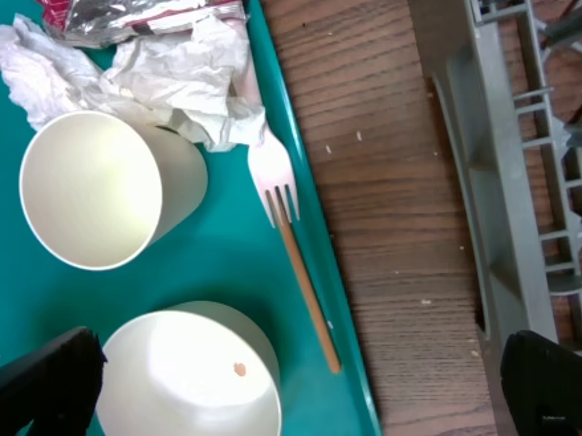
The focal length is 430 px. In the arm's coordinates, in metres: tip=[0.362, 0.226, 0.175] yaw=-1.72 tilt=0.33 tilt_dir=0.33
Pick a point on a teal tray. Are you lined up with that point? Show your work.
Teal tray: at (15, 297)
Spot straight below the gripper: (347, 212)
Error right in the picture ≈ -0.249 m
Error up in the picture ≈ -0.073 m
Picture right, in the arm's axes = (cos(yaw), sin(yaw)) = (cos(-1.72), sin(-1.72)) = (-0.149, -0.989)
Picture up, in the arm's axes = (-sin(yaw), cos(yaw)) = (0.989, -0.149)
Move = error right * picture right + error up * picture up = -0.249 * (-0.149, -0.989) + (-0.073) * (0.989, -0.149) = (-0.035, 0.257) m
Target = tip + move = (0.362, 0.226) + (-0.035, 0.257) = (0.327, 0.483) m
Length of the move = sqrt((-0.035)^2 + 0.257^2) = 0.259 m
Lined up (within 0.02 m)? 0.259 >= 0.02, so no
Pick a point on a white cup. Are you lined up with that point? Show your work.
White cup: at (114, 172)
Spot straight below the gripper: (347, 212)
Error right in the picture ≈ -0.139 m
Error up in the picture ≈ 0.026 m
Picture right, in the arm's axes = (cos(yaw), sin(yaw)) = (cos(-1.72), sin(-1.72)) = (-0.149, -0.989)
Picture up, in the arm's axes = (-sin(yaw), cos(yaw)) = (0.989, -0.149)
Move = error right * picture right + error up * picture up = -0.139 * (-0.149, -0.989) + 0.026 * (0.989, -0.149) = (0.046, 0.134) m
Target = tip + move = (0.362, 0.226) + (0.046, 0.134) = (0.408, 0.360) m
Length of the move = sqrt(0.046^2 + 0.134^2) = 0.142 m
Lined up (within 0.02 m)? 0.142 >= 0.02, so no
